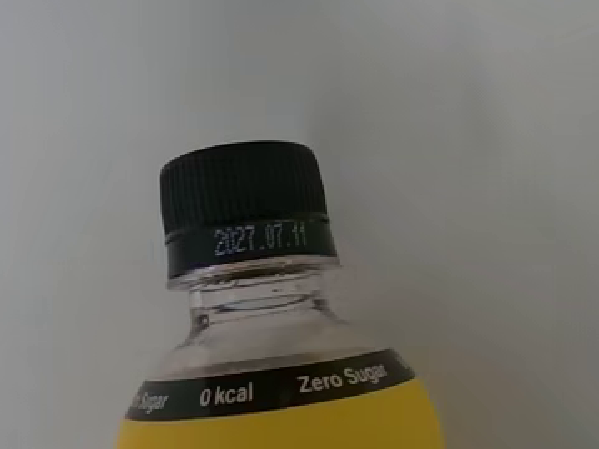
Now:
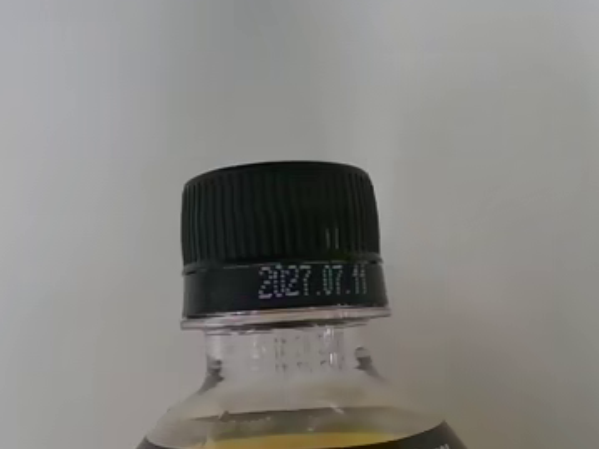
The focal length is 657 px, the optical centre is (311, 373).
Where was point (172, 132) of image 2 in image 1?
[140, 104]
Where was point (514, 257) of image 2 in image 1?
[465, 210]
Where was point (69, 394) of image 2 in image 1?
[57, 356]
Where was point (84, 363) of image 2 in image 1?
[69, 326]
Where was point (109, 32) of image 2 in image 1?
[77, 10]
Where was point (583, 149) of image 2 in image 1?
[528, 102]
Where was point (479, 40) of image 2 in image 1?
[426, 0]
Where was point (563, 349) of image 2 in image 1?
[514, 297]
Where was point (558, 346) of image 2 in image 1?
[509, 294]
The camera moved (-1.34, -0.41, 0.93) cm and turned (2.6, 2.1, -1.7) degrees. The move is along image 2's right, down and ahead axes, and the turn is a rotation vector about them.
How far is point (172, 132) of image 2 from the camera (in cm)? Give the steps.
In image 1: (140, 104)
Lens distortion: small
With the camera's turn undone = (140, 104) rotated by (-2.6, -2.1, 1.7) degrees = (125, 130)
Disparity in x = 125 − 172 = -47 px
Pixels from centre = 125 − 311 = -186 px
Depth = (focal length × move right − pixels from centre × move ahead) ÷ disparity = (657 × (-1.34) − (-186) × 0.93) ÷ (-47) = (-880.38 − (-172.98)) ÷ (-47) = -707.4 ÷ (-47) = 15.1 cm
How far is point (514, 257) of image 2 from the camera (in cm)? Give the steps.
In image 1: (465, 210)
Lens distortion: small
With the camera's turn undone = (465, 210) rotated by (-2.6, -2.1, 1.7) degrees = (443, 247)
Disparity in x = 443 − 514 = -71 px
Pixels from centre = 443 − 311 = 132 px
Depth = (focal length × move right − pixels from centre × move ahead) ÷ disparity = (657 × (-1.34) − 132 × 0.93) ÷ (-71) = (-880.38 − 122.76) ÷ (-71) = -1003.14 ÷ (-71) = 14.1 cm
